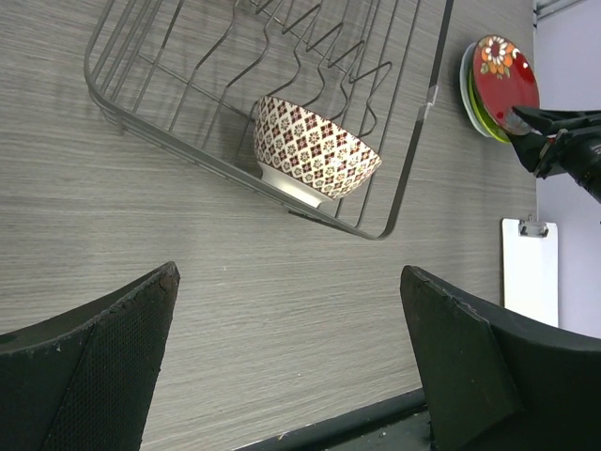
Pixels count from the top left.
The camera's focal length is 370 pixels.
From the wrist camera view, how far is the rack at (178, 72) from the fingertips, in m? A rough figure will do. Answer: The fingertips are 0.26 m from the rack at (178, 72).
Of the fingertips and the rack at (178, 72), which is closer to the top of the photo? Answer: The rack at (178, 72) is nearer the top of the photo than the fingertips.
